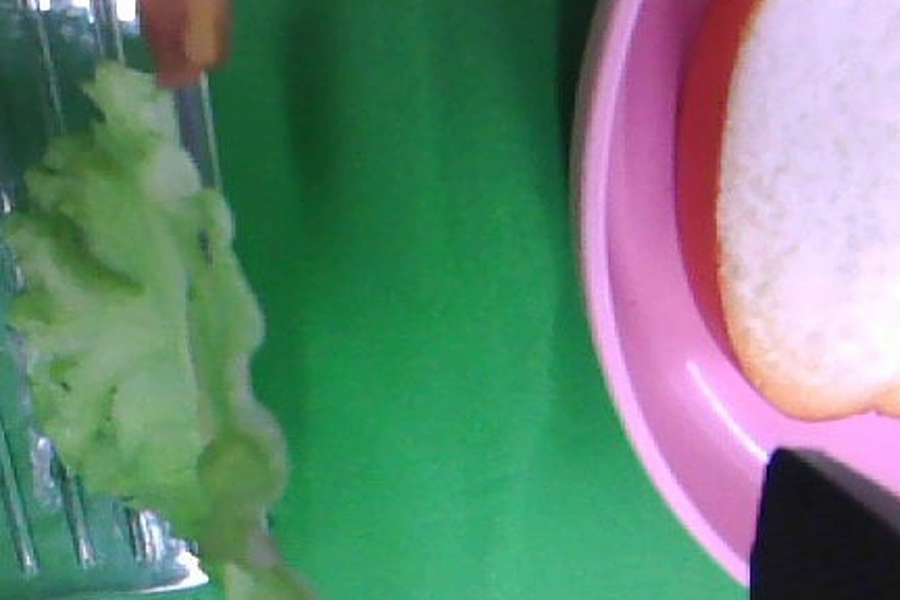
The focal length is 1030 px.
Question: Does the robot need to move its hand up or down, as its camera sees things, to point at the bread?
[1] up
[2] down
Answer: 1

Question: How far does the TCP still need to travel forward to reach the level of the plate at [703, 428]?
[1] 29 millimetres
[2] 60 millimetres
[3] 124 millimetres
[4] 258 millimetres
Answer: 2

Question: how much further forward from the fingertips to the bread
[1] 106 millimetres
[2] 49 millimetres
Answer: 2

